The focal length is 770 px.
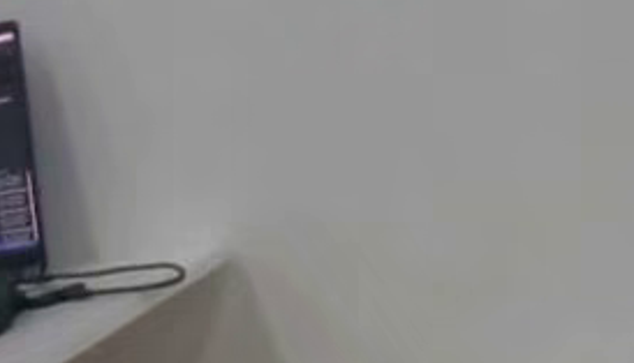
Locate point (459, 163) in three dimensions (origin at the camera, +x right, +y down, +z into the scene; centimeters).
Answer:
(13.8, -1.8, 72.4)

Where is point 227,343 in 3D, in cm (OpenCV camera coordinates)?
(-8.9, 16.8, 80.7)

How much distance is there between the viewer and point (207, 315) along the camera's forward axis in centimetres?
81.1

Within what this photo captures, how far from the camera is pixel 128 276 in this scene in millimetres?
702

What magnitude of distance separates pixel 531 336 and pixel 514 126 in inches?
8.00

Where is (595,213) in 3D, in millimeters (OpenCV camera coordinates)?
(262, 30, 687)

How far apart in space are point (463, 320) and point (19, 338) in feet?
1.277

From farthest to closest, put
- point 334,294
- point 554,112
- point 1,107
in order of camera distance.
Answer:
point 1,107 → point 334,294 → point 554,112

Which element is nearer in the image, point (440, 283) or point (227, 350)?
point (440, 283)

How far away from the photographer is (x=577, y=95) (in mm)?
687

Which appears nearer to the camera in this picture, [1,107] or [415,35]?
[415,35]

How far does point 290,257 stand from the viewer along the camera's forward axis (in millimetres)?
780

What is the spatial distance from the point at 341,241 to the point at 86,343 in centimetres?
28.9

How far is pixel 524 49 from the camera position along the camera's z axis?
699 millimetres

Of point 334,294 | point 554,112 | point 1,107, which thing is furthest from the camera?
point 1,107

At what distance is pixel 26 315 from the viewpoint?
2.056 feet

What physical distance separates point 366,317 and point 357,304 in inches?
0.66

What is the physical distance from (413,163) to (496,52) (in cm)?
13.2

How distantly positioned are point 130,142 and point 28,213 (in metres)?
0.121

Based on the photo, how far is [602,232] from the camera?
687 mm

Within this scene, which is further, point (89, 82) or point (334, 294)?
point (89, 82)

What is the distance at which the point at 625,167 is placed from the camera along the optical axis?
67.7 cm

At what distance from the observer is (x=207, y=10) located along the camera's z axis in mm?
791
